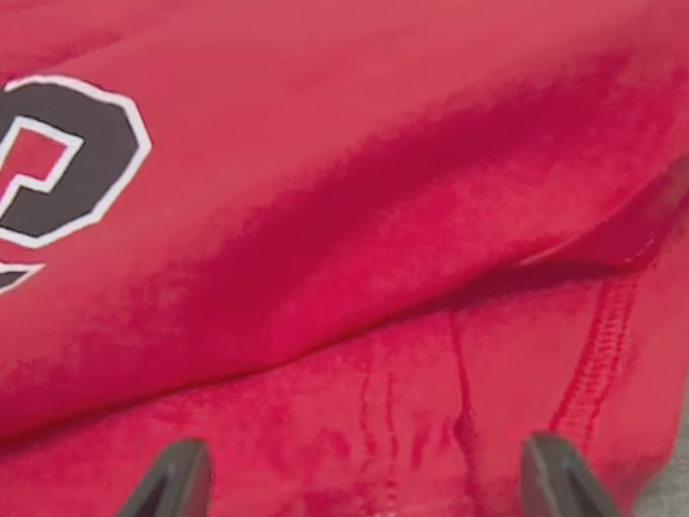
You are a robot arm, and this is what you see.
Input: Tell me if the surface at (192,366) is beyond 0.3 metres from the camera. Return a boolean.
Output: false
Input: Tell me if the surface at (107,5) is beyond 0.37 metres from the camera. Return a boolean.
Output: false
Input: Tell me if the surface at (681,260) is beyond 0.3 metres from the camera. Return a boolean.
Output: false
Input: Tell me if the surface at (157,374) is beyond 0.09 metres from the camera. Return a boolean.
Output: true
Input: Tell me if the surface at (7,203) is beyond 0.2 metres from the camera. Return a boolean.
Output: false
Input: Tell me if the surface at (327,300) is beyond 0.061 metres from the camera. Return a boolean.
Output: true
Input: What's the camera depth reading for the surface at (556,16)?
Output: Roughly 0.155 metres.
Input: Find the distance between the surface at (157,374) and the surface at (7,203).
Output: approx 0.060 metres
